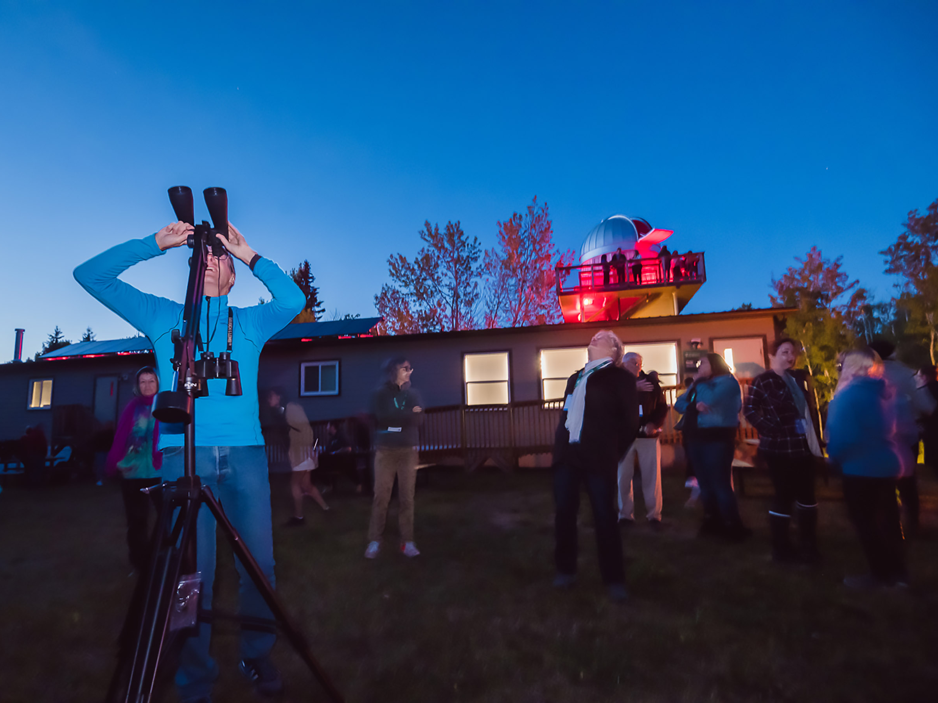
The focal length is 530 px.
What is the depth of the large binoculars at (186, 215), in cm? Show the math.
Edges: (215, 186), (215, 255)
Physical size ≈ 27.6 cm
Size in the image = 255 - 186 = 69 px
Depth = focal length * physical size / size in the image = 530 * 27.6 / 69 = 212.0 cm
